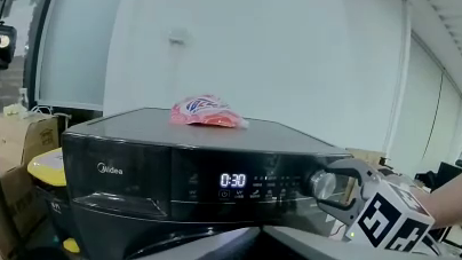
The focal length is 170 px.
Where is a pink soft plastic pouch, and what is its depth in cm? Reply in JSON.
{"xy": [207, 111], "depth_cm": 45.9}
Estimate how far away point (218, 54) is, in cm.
89.2
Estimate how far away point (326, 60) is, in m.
1.087
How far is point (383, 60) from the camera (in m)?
1.252
